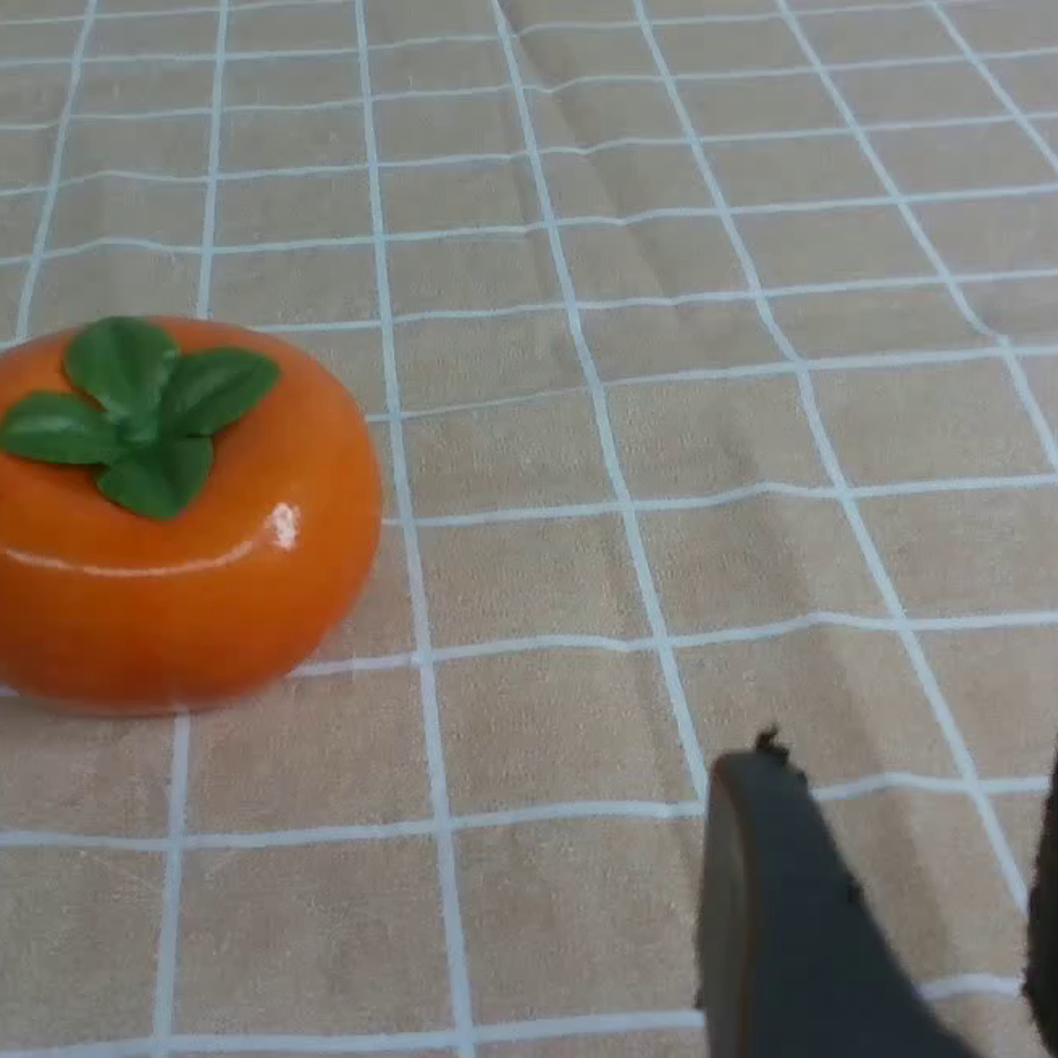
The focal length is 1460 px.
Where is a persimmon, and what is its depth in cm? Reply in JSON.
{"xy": [144, 543], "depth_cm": 25.2}
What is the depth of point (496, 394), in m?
0.358
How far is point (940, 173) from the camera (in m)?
0.419
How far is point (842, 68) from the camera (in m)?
0.470
